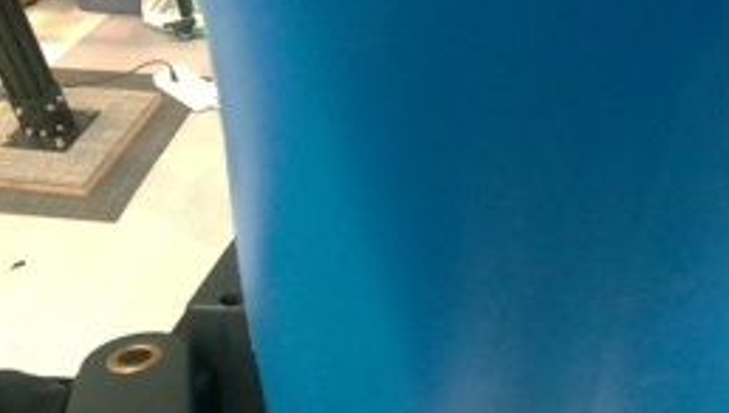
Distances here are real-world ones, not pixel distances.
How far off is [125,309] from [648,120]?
4.198ft

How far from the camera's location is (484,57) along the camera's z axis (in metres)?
0.04

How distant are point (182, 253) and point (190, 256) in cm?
2.4

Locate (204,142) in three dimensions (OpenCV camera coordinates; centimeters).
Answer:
(-41.2, -16.5, 163.4)

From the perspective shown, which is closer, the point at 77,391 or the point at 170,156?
the point at 77,391

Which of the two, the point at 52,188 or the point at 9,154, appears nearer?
the point at 52,188

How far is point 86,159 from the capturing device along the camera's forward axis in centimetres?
157.6

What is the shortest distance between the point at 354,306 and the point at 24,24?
1.72 meters

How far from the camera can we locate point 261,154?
4.9 cm

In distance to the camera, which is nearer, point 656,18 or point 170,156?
point 656,18

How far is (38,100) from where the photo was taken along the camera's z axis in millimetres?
1602

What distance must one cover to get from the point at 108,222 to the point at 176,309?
33.8 centimetres

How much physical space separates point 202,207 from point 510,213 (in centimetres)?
144.9

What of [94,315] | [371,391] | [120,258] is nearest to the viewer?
[371,391]

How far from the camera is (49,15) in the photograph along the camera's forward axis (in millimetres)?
2290

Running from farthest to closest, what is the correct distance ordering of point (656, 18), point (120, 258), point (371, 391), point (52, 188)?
point (52, 188) > point (120, 258) > point (371, 391) > point (656, 18)

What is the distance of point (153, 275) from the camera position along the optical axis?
1.28 meters

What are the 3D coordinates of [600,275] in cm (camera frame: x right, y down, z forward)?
(1.8, 0.5, 4.6)

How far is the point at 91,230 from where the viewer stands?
1.40 metres

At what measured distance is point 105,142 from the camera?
1.63 metres

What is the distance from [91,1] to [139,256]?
4.639ft

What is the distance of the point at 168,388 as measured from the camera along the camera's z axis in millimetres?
71

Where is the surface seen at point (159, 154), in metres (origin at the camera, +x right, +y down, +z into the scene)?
(-0.518, -0.133, 1.605)
